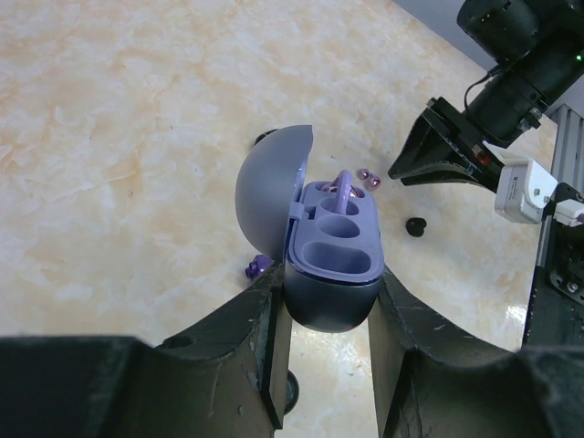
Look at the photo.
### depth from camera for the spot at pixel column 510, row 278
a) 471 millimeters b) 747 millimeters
a

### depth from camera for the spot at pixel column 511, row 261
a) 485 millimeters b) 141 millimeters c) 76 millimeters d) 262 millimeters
a

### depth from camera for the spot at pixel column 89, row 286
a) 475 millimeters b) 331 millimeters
b

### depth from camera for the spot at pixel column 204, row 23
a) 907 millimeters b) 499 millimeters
b

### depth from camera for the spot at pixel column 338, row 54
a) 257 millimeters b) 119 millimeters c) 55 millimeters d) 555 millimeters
d

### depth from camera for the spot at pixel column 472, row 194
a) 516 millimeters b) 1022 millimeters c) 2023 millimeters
a

